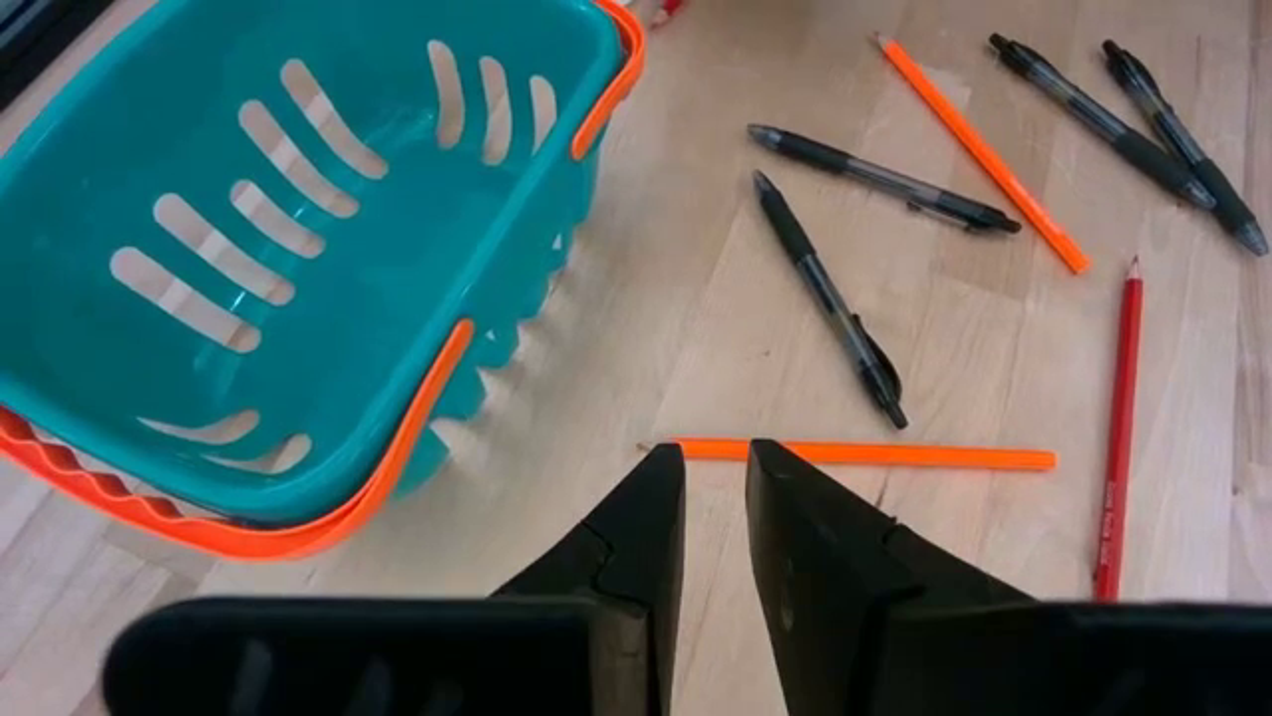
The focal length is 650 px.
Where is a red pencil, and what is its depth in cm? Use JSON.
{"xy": [1133, 295], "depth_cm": 29.5}
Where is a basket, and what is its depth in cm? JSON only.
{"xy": [285, 255], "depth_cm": 29.8}
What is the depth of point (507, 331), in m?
0.243
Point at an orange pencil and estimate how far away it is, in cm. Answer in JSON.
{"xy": [1066, 247], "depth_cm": 30.3}
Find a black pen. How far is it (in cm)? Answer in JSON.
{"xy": [871, 364], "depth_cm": 27.9}
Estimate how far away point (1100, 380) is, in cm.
28.2
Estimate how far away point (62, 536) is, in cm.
25.6
